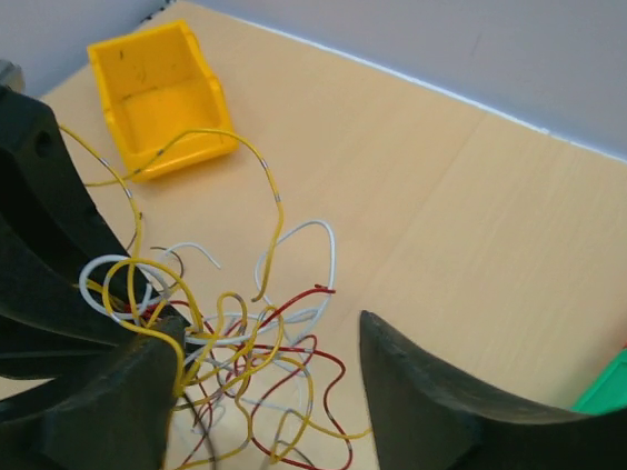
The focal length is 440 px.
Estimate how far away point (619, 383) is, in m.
0.308
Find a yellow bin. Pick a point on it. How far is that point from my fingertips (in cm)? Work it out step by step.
Where the fingertips would meet: pixel (270, 324), depth ~ 14.9 cm
Yellow bin: pixel (158, 87), depth ~ 56.2 cm
Forward = object depth - fingertip depth = 56.2 - 14.9 = 41.3 cm
Right of the fingertips ~ -15.9 cm
Down from the fingertips ~ -25.2 cm
Distance = sqrt(forward**2 + right**2 + down**2) = sqrt(41.3**2 + (-15.9)**2 + (-25.2)**2) = 50.9 cm
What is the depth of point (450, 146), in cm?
49.0
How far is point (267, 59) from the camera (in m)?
0.592
